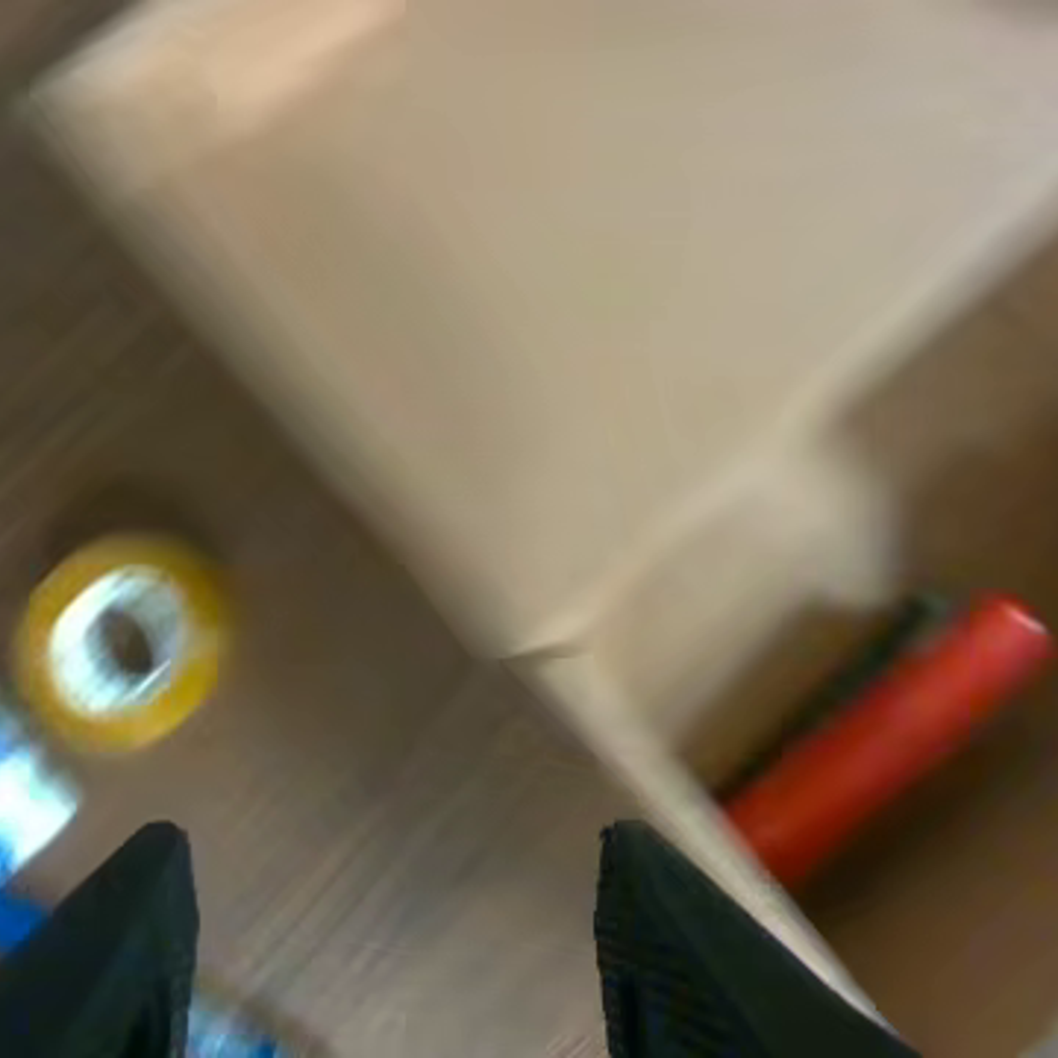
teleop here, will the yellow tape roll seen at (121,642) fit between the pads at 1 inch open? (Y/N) N
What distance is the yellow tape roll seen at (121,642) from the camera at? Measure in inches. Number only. 10.7
